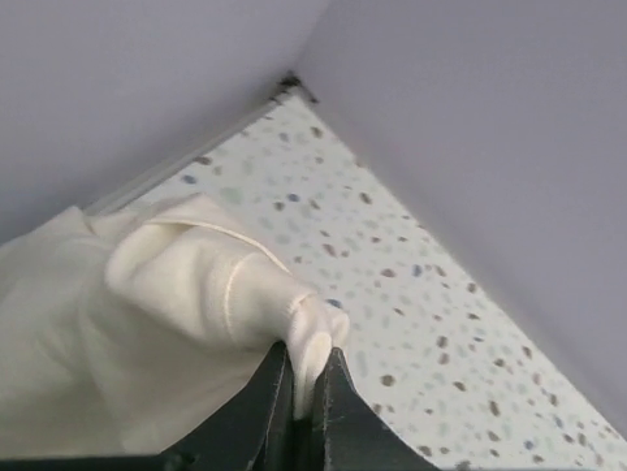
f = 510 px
Operator: Camera distance of pixel x=167, y=81? [inches] Number only.
Robot: 19.4
Operator: How far from the camera would you say the cream-white t-shirt at x=178, y=297 is? [inches] Number only.
Robot: 5.7
Operator: Can you tell how far pixel x=263, y=216 is from the camera? [inches] Number only.
Robot: 23.9
Operator: Camera-to-pixel x=346, y=165 range? [inches] Number only.
Robot: 28.4
Operator: Depth comparison between pixel x=360, y=96 and pixel x=610, y=38: which is farther?
Robot: pixel x=360, y=96
Operator: Give me the direct distance from pixel x=167, y=81 to the cream-white t-shirt at x=178, y=297. [inches] Number only.
Robot: 15.6
Operator: what depth is pixel x=519, y=363 at
[inches] Number only.
Robot: 28.0
Operator: Give the depth of pixel x=245, y=99 relative to the camera. [inches] Number only.
Robot: 26.9
